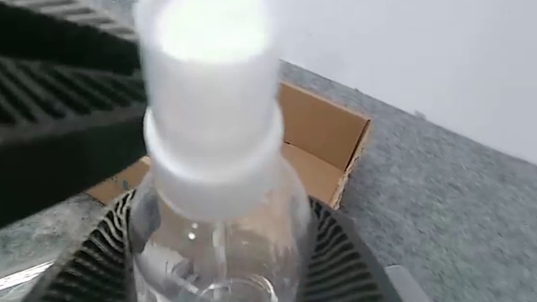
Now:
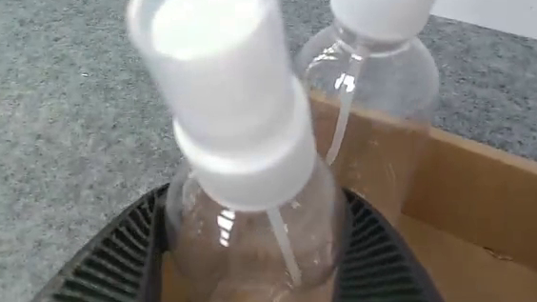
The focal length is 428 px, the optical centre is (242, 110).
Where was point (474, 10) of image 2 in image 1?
[310, 62]
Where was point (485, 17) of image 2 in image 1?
[315, 67]
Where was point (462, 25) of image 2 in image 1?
[304, 69]
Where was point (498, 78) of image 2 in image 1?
[314, 91]
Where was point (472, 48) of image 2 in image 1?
[306, 79]
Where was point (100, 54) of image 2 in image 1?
hidden
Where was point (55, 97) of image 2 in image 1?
hidden
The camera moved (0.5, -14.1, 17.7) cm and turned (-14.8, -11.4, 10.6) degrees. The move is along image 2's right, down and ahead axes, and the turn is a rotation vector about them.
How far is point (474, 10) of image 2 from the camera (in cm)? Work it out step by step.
Match in image 1: (310, 62)
Lens distortion: small
Corrected for the turn = (310, 62) rotated by (14.8, 11.4, -10.6) degrees = (387, -84)
Parallax in y = -84 - 10 = -94 px
Pixels from centre = -84 - 110 = -194 px
Depth = (focal length × move down - pixels from centre × move ahead) / parallax = (428 × (-14.1) - (-194) × 17.7) / (-94) = (-6034.8 - (-3433.8)) / (-94) = -2601 / (-94) = 27.7 cm
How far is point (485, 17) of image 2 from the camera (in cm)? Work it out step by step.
Match in image 1: (315, 67)
Lens distortion: small
Corrected for the turn = (315, 67) rotated by (14.8, 11.4, -10.6) degrees = (394, -79)
Parallax in y = -79 - 17 = -96 px
Pixels from centre = -79 - 110 = -189 px
Depth = (focal length × move down - pixels from centre × move ahead) / parallax = (428 × (-14.1) - (-189) × 17.7) / (-96) = (-6034.8 - (-3345.3)) / (-96) = -2689.5 / (-96) = 28.0 cm
